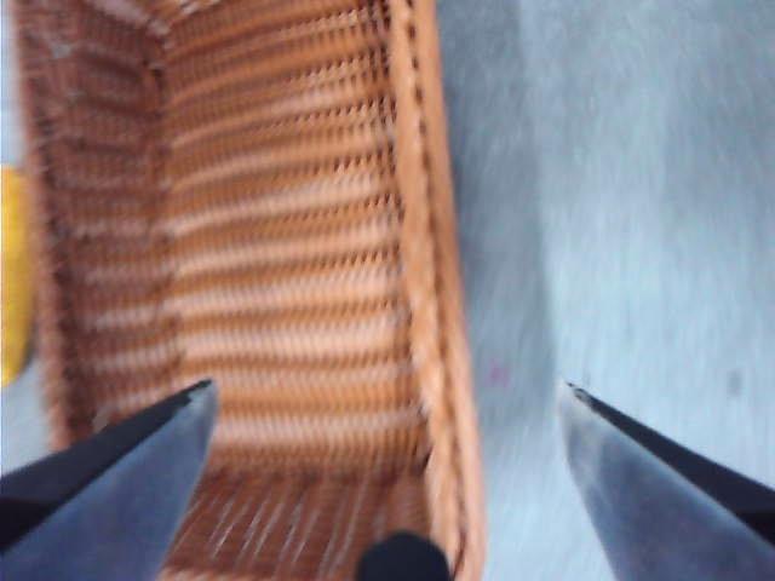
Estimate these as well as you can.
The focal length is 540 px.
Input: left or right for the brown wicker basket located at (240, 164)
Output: The brown wicker basket located at (240, 164)? left.
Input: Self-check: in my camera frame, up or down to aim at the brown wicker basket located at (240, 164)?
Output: Needs to go up.
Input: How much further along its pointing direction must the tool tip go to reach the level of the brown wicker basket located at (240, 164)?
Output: Something like 15.4 centimetres.
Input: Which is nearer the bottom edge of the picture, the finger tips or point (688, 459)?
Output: Point (688, 459) is closer to the bottom edge than the finger tips.
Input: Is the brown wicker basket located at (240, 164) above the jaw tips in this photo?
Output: Yes.
